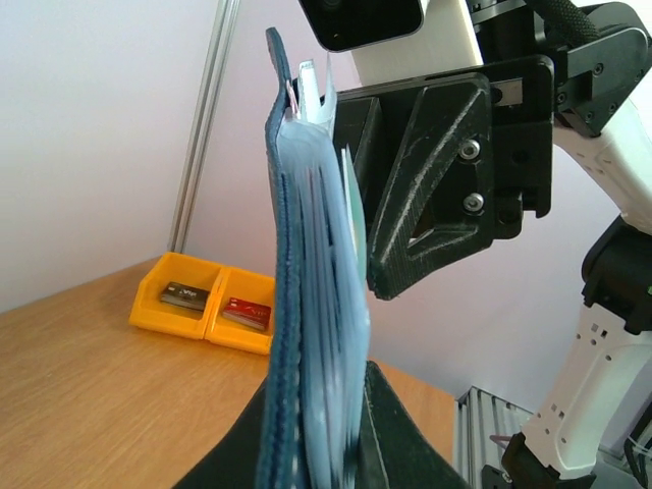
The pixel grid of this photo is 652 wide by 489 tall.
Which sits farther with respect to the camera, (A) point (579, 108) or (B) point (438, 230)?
(A) point (579, 108)

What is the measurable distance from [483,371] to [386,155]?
763mm

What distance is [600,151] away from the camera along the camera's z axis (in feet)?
0.887

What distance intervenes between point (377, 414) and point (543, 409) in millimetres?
490

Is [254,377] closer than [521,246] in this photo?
Yes

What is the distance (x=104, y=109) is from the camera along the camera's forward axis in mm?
633

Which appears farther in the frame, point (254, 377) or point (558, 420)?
point (254, 377)

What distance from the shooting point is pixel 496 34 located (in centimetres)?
20.1

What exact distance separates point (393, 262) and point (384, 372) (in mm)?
710

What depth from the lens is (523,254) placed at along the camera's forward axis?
28.68 inches

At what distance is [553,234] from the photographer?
70.7 cm

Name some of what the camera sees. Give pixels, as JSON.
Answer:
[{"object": "yellow bin", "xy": [204, 301]}]

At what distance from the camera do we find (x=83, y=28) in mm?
551

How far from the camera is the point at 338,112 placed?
15.6cm

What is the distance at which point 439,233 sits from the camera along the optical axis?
0.146 m

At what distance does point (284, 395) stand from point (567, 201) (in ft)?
2.524

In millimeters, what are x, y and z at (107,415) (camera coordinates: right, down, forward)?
(-269, 217, 494)

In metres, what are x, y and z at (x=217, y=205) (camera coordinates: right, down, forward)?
(-0.236, -0.081, 0.896)
